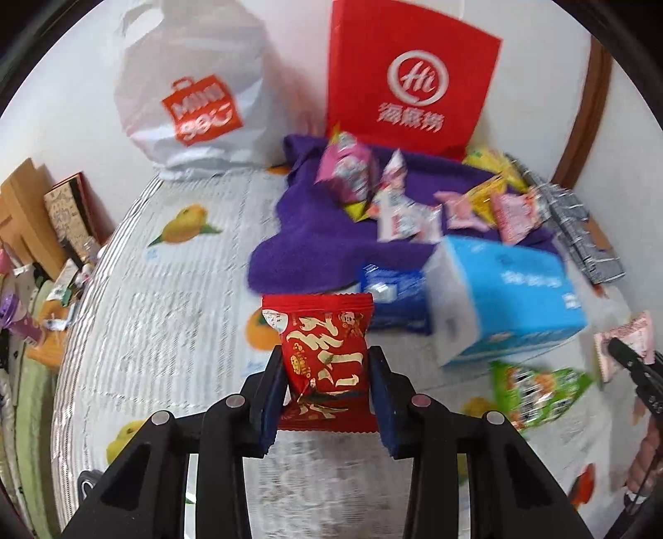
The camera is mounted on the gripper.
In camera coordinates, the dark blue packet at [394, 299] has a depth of 18.5 cm.
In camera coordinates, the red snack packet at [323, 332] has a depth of 10.7 cm.
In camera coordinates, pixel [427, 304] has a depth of 19.1 cm.
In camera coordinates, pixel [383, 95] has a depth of 26.3 cm.
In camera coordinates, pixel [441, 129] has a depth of 29.6 cm.
